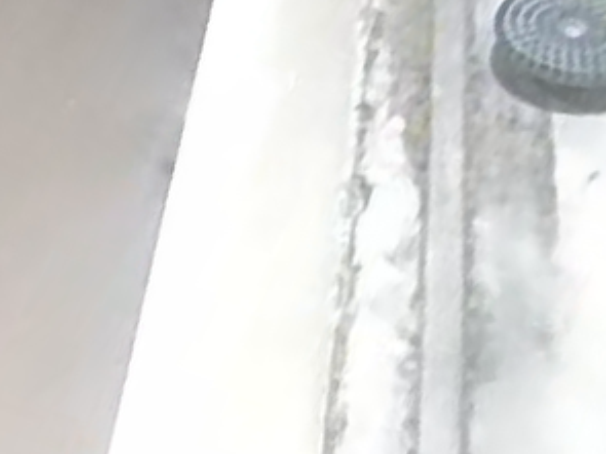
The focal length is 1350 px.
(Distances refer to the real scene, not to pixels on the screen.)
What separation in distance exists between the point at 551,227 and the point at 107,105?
1124 millimetres

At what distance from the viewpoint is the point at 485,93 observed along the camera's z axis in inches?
27.31

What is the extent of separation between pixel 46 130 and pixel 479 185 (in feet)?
3.679

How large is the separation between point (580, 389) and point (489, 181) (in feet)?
0.410

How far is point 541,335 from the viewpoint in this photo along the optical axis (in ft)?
1.932

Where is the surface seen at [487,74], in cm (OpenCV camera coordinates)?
(9.5, -7.9, 70.0)

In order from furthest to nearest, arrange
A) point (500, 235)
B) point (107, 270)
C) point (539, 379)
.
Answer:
point (107, 270) > point (500, 235) > point (539, 379)

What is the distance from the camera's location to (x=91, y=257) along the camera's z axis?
5.273 ft

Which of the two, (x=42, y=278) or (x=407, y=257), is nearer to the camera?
(x=407, y=257)

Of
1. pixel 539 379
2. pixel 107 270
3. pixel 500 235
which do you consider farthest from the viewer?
pixel 107 270

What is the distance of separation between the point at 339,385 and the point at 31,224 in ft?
3.674

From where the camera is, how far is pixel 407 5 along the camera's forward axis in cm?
75.1

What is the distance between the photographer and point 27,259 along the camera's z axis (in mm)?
1625

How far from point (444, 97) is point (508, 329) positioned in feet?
0.514

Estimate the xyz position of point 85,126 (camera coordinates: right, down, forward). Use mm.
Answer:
(-271, -125, 1674)

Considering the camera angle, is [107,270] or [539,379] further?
[107,270]

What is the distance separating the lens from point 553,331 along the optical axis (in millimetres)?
589

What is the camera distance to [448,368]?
22.86 inches

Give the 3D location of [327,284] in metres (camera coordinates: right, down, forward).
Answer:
(0.011, 0.025, 0.602)

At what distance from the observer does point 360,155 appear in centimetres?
66.2

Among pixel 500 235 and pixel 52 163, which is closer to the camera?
pixel 500 235

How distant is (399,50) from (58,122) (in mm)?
1032

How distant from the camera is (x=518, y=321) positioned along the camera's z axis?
23.55 inches
